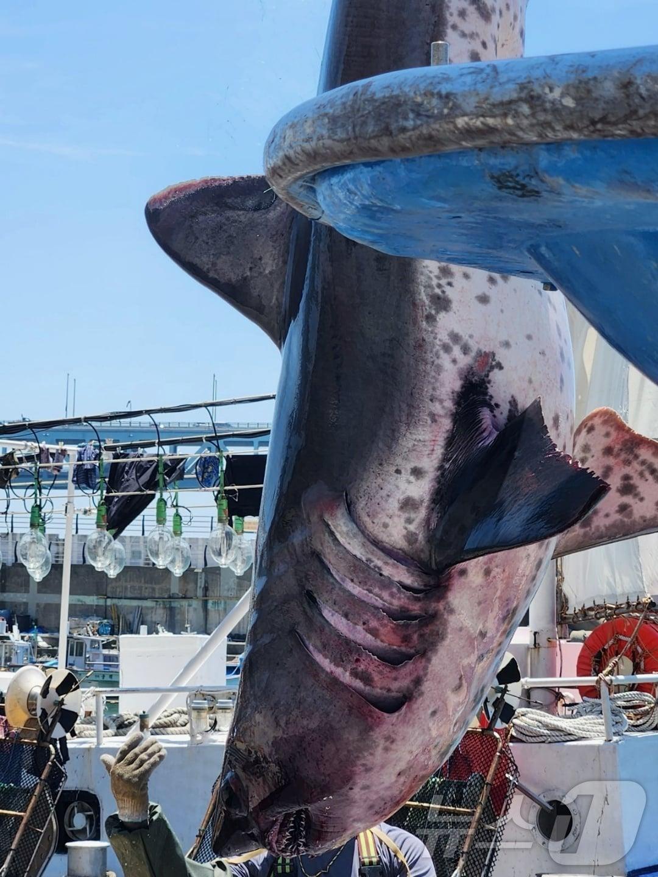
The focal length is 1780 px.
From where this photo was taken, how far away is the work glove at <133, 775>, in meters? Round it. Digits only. 4.23
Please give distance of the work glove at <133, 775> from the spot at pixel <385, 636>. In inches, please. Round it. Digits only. 59
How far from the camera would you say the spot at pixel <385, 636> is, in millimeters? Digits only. 2907
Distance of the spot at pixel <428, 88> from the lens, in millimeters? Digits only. 2379
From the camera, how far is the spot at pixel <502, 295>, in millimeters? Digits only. 2951
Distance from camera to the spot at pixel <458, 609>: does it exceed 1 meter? yes
